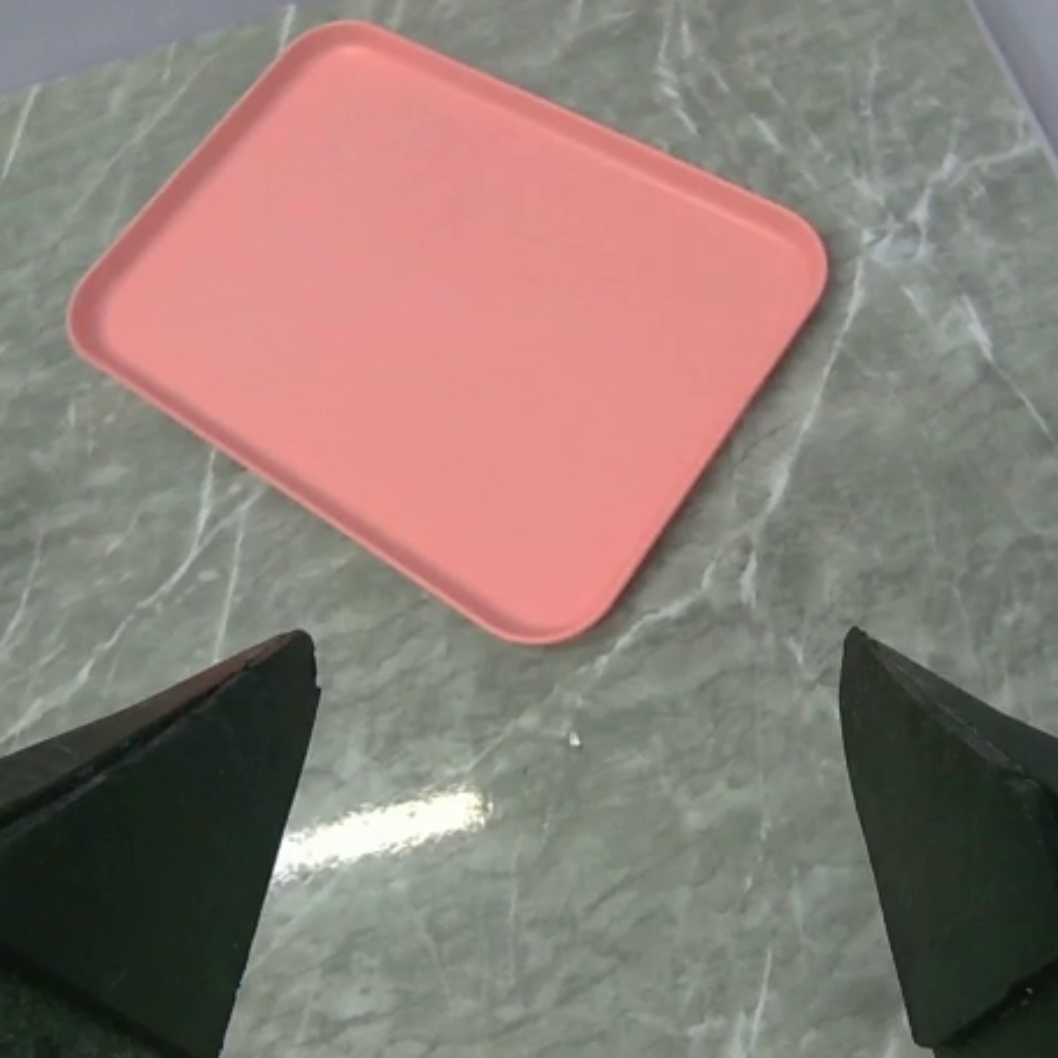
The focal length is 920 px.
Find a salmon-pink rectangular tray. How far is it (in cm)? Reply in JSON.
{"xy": [459, 312], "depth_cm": 41.1}
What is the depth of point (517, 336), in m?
0.403
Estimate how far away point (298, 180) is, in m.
0.448
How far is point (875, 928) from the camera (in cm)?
31.2
